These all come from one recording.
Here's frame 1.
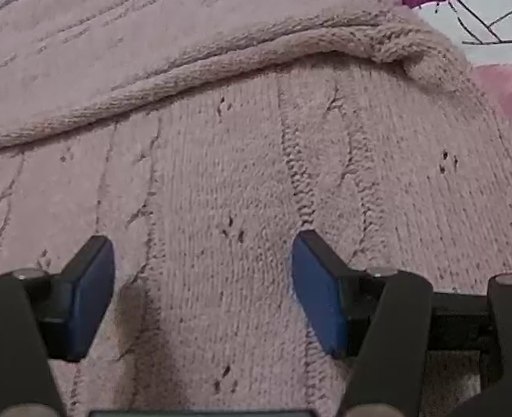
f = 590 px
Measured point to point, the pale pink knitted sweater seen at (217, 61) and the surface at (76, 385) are 12.2 cm apart.
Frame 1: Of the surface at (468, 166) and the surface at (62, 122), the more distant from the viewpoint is the surface at (62, 122).
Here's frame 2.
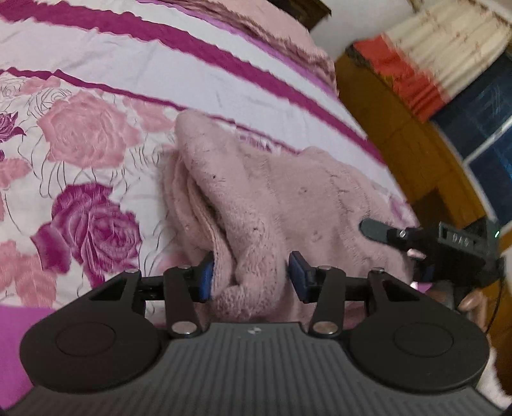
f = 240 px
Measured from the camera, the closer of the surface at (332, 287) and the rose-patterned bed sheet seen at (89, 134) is the surface at (332, 287).
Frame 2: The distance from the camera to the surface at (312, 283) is 10.4 cm.
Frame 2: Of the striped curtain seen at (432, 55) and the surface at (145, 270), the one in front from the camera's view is the surface at (145, 270).
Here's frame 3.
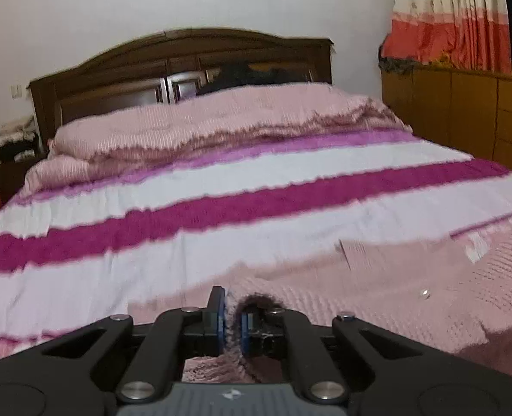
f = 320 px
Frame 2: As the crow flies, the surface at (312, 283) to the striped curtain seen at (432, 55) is 250.6 cm.
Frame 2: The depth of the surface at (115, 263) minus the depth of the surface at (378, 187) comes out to -52.1 cm.
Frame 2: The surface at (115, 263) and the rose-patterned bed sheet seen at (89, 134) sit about 13.4 cm from each other.
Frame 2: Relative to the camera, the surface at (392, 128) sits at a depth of 158.1 cm.
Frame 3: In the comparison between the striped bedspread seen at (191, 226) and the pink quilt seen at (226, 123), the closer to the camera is the striped bedspread.
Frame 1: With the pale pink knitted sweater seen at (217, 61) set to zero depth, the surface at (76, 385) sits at -5.6 cm.
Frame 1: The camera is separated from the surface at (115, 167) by 20.7 cm.
